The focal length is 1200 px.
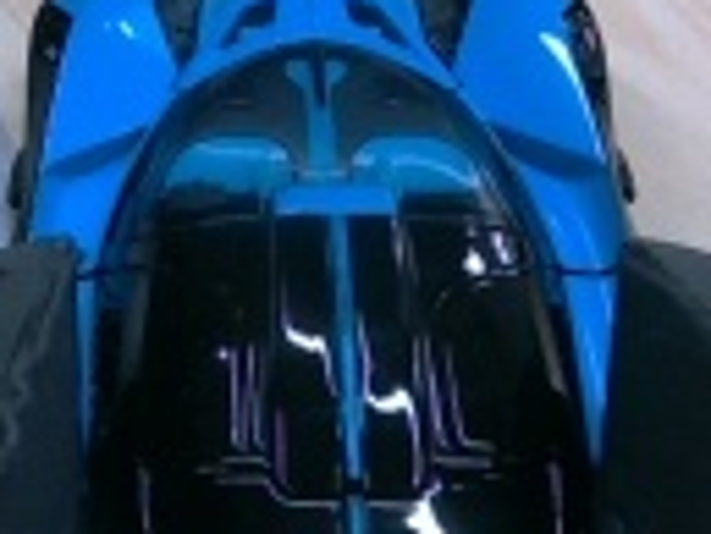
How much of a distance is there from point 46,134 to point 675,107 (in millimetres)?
89

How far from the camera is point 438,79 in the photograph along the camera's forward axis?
0.454 ft

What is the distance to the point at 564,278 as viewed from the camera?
0.348 ft

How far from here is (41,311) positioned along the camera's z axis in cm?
8.0

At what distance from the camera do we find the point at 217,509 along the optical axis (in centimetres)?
9.4

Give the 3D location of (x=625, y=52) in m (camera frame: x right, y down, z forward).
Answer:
(0.038, -0.031, 0.175)

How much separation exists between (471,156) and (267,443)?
0.035 meters

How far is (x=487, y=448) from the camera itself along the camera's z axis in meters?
0.096

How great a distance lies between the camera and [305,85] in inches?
5.32

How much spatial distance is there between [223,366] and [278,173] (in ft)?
0.063

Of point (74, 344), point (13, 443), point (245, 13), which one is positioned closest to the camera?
point (13, 443)

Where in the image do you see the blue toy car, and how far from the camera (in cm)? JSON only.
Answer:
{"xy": [344, 432], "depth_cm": 9.9}

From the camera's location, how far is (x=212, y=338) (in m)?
0.102

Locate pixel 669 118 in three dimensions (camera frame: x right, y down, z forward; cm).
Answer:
(4.2, -2.0, 16.8)

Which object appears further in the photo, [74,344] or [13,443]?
[74,344]

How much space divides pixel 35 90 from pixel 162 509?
0.202 ft

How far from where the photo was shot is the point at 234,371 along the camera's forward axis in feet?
0.334

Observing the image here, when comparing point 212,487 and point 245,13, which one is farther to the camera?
point 245,13
